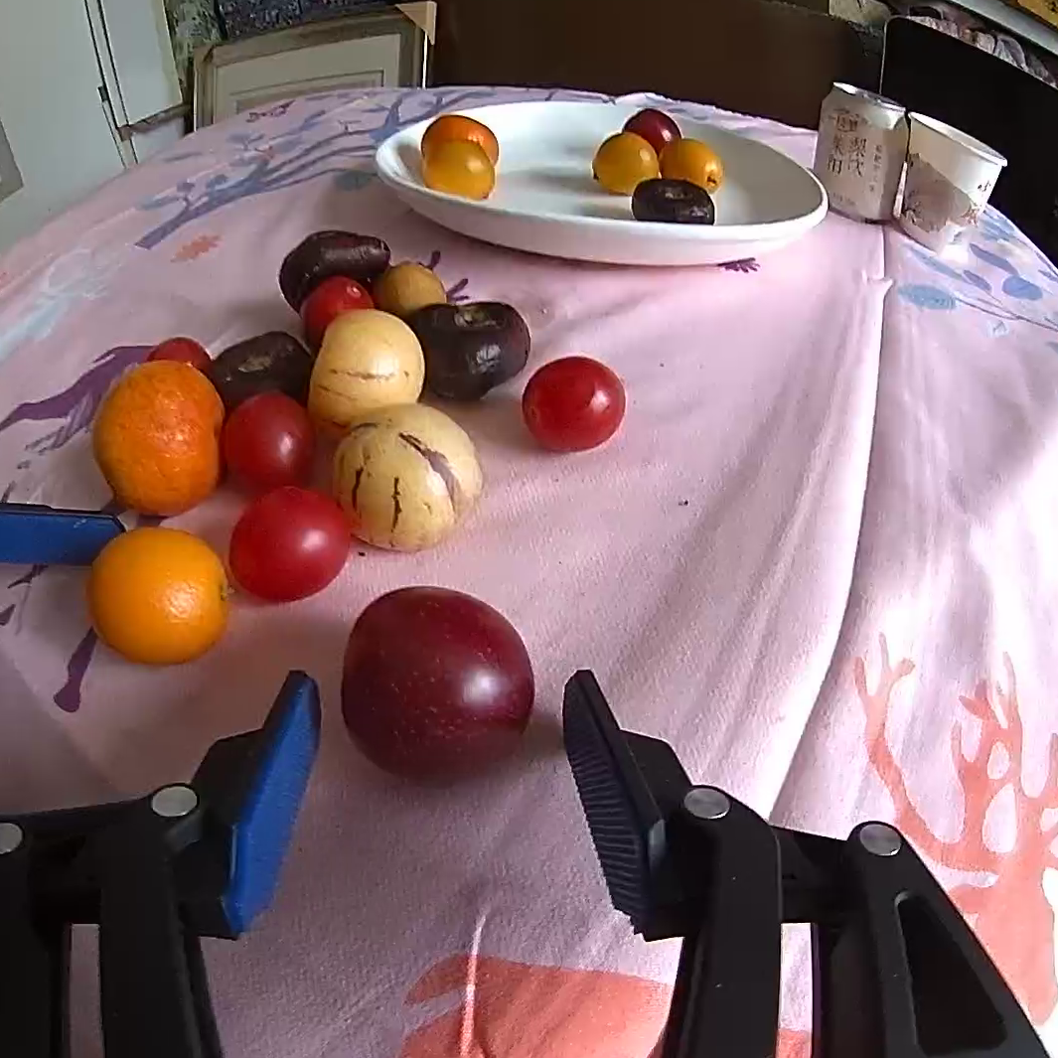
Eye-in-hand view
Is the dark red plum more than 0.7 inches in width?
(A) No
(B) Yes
B
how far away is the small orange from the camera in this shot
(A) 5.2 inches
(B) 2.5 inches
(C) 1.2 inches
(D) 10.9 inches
A
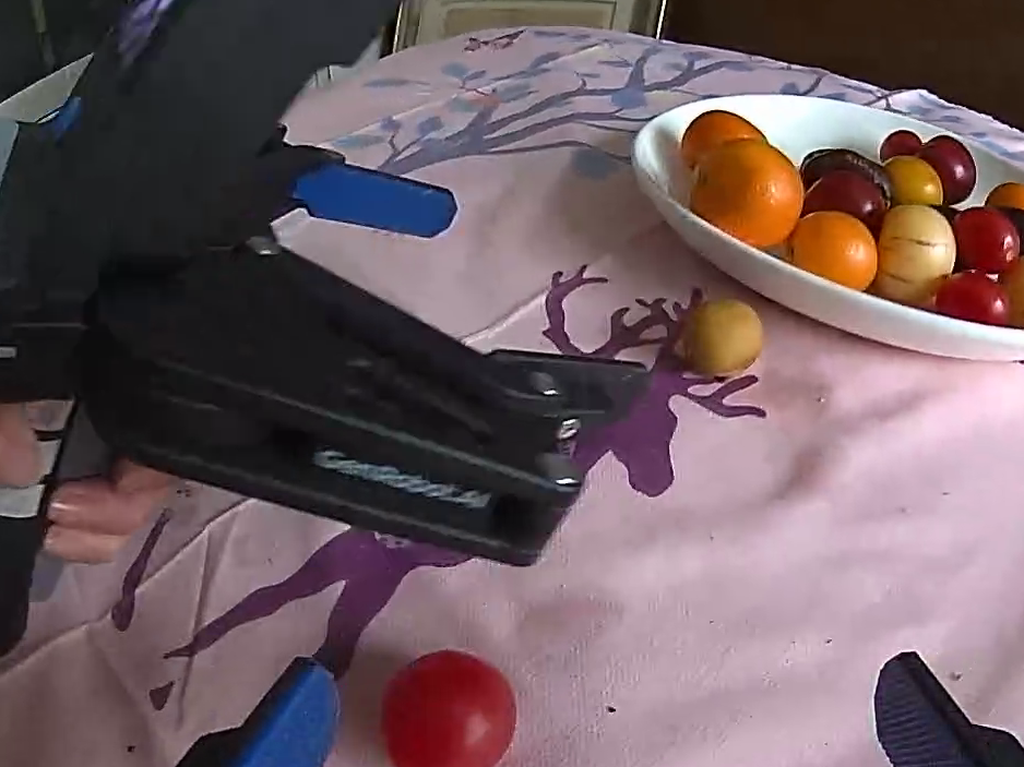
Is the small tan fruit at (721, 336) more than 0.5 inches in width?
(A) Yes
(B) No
A
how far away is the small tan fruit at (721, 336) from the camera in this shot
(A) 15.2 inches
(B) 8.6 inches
B
